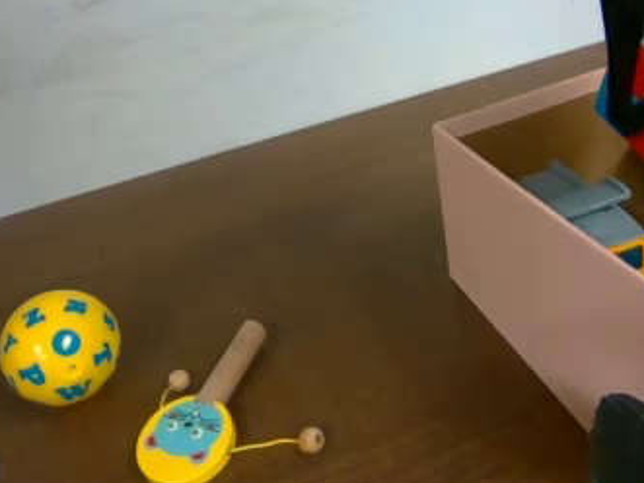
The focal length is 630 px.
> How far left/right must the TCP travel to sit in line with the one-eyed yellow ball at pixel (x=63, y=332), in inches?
4.8 left
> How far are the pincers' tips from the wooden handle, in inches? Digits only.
10.3
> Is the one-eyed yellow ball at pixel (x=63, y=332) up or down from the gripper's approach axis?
down
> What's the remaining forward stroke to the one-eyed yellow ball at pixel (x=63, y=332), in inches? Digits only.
7.8
